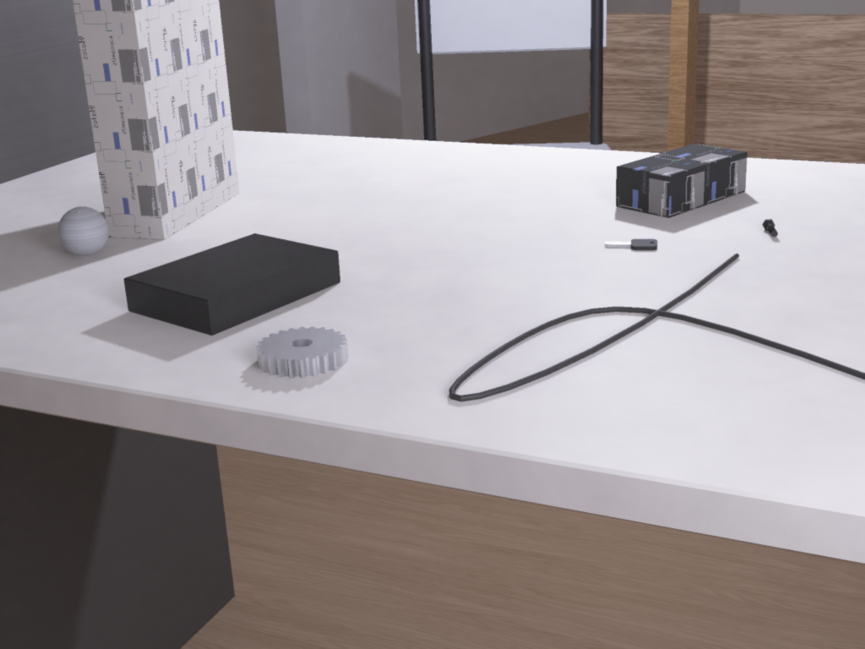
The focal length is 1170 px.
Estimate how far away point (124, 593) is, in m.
1.586
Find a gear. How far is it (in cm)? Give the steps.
Location: (301, 351)
Opposite edges: (256, 356), (347, 348)
Size in the image = sqrt((347 - 256)^2 + (356 - 348)^2) = 91 px
Physical size ≈ 6.0 cm
Distance = focal length * physical size / size in the image = 1170 * 6.0 / 91 = 77.1 cm
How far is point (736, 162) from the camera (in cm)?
110.7
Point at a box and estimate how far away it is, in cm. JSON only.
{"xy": [681, 180], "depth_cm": 105.5}
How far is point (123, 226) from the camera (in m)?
1.071
